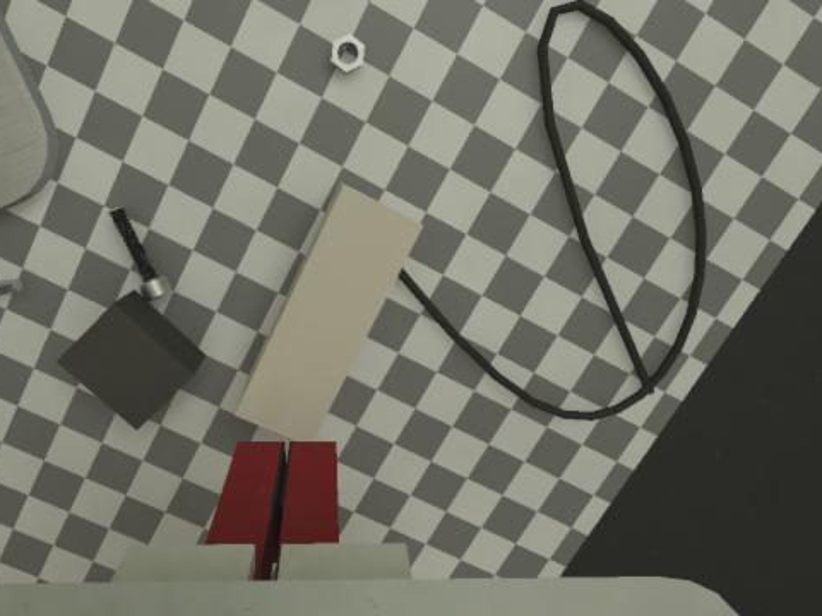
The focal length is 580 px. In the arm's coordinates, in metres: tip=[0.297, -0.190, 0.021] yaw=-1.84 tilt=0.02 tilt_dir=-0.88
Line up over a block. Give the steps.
Block: pixel (327, 313)
Going straight down, the gripper lands at: (301, 350)
Error right in the picture ≈ 0.010 m
Error up in the picture ≈ 0.015 m
Picture right, in the arm's axes = (cos(yaw), sin(yaw)) = (cos(-1.84), sin(-1.84)) = (-0.266, -0.964)
Picture up, in the arm's axes = (-sin(yaw), cos(yaw)) = (0.964, -0.266)
Move = error right × picture right + error up × picture up = 0.010 × (-0.266, -0.964) + 0.015 × (0.964, -0.266) = (0.012, -0.014) m
Target = tip + move = (0.297, -0.190) + (0.012, -0.014) = (0.309, -0.204) m
Length of the move = √(0.012² + (-0.014)²) = 0.018 m
Lined up already (within 0.02 m)? 0.018 < 0.02, so yes
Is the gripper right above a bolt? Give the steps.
Bolt: pixel (139, 257)
Going straight down, the gripper lands at: (301, 350)
Error right in the picture ≈ -0.071 m
Error up in the picture ≈ 0.032 m
Picture right, in the arm's axes = (cos(yaw), sin(yaw)) = (cos(-1.84), sin(-1.84)) = (-0.266, -0.964)
Picture up, in the arm's axes = (-sin(yaw), cos(yaw)) = (0.964, -0.266)
Move = error right × picture right + error up × picture up = -0.071 × (-0.266, -0.964) + 0.032 × (0.964, -0.266) = (0.050, 0.060) m
Target = tip + move = (0.297, -0.190) + (0.050, 0.060) = (0.347, -0.130) m
Length of the move = √(0.050² + 0.060²) = 0.078 m
Lined up (within 0.02 m)? 0.078 ≥ 0.02, so no
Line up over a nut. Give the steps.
Nut: pixel (355, 45)
Going straight down, the gripper lands at: (301, 350)
Error right in the picture ≈ 0.021 m
Error up in the picture ≈ 0.119 m
Picture right, in the arm's axes = (cos(yaw), sin(yaw)) = (cos(-1.84), sin(-1.84)) = (-0.266, -0.964)
Picture up, in the arm's axes = (-sin(yaw), cos(yaw)) = (0.964, -0.266)
Move = error right × picture right + error up × picture up = 0.021 × (-0.266, -0.964) + 0.119 × (0.964, -0.266) = (0.109, -0.052) m
Target = tip + move = (0.297, -0.190) + (0.109, -0.052) = (0.406, -0.242) m
Length of the move = √(0.109² + (-0.052)²) = 0.121 m
Lined up already (within 0.02 m)? 0.121 ≥ 0.02, so no
